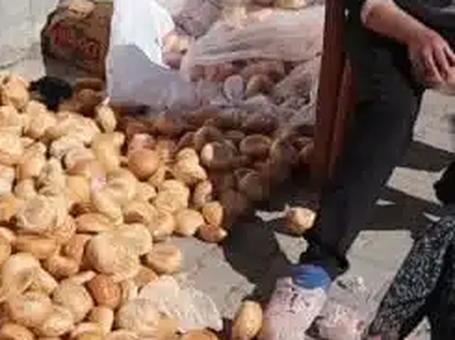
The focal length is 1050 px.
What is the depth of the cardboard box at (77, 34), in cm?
455.9
